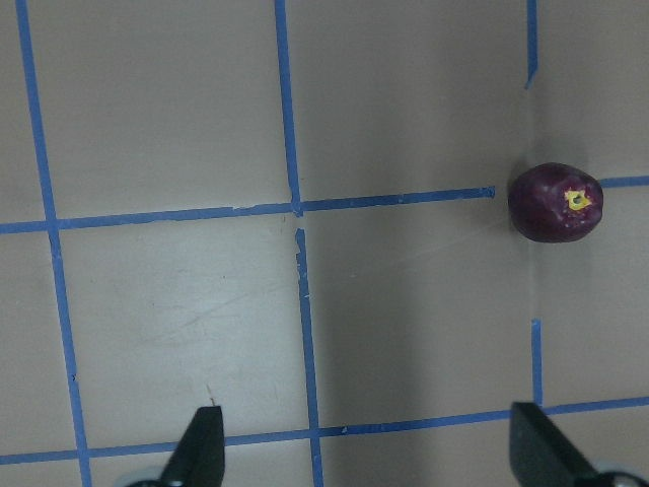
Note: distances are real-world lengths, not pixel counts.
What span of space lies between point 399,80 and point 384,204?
4.73 inches

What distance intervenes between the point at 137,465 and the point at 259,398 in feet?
0.480

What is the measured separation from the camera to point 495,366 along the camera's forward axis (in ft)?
1.622

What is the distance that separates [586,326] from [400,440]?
0.231 meters

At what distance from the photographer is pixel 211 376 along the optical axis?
483 millimetres

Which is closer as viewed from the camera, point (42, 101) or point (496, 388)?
point (42, 101)

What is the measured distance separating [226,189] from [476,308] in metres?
0.281

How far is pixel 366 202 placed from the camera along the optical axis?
46.8cm

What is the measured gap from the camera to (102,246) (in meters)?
0.462

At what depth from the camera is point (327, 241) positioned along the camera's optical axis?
18.56 inches

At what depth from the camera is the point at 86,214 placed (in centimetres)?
45.8

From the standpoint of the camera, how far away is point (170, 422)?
0.487 m

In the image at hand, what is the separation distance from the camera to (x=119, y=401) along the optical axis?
1.580 ft

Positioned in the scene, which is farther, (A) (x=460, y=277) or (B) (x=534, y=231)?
(A) (x=460, y=277)

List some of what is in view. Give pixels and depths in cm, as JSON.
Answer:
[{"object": "apple", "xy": [556, 202], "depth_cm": 40.1}]

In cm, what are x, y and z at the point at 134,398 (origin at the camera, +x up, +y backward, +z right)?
(-15.7, -48.2, -19.8)

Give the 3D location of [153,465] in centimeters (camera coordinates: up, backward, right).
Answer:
(-23.0, -49.1, -18.2)

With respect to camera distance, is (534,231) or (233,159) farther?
(233,159)
